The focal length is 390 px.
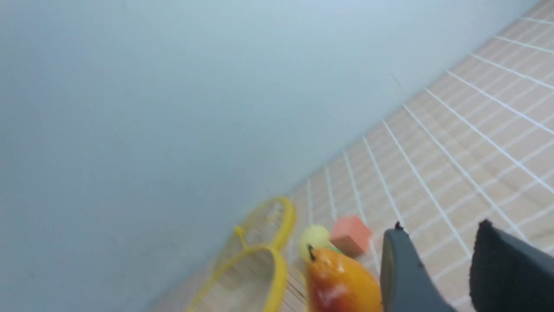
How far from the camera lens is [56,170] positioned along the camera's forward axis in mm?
727

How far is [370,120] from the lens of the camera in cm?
75.8

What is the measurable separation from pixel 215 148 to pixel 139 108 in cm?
15.7

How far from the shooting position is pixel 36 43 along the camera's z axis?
2.096 feet

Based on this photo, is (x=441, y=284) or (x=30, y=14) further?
(x=30, y=14)

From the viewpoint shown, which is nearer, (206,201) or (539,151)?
(539,151)

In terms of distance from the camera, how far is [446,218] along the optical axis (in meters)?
0.426

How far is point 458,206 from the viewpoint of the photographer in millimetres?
426

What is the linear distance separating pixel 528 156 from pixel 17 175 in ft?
2.627

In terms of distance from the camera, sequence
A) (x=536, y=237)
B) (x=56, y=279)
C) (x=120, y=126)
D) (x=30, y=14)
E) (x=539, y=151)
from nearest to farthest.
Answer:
(x=536, y=237)
(x=539, y=151)
(x=30, y=14)
(x=120, y=126)
(x=56, y=279)

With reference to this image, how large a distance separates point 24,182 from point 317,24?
606mm

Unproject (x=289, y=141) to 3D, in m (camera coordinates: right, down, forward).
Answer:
(0.009, -0.044, 0.787)

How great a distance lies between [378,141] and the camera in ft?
2.224

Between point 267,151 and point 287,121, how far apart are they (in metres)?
0.074

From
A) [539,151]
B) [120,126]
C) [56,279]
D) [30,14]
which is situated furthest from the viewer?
[56,279]

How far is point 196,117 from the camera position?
0.739 m

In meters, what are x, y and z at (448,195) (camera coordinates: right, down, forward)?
(0.186, 0.037, 0.452)

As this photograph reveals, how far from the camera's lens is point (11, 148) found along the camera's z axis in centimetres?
69.7

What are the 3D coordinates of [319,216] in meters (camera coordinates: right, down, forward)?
(0.055, 0.086, 0.639)

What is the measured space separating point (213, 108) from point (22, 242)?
463mm

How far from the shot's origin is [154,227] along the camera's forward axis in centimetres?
81.7

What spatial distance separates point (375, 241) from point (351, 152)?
10.31 inches

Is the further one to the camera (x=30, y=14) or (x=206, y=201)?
(x=206, y=201)
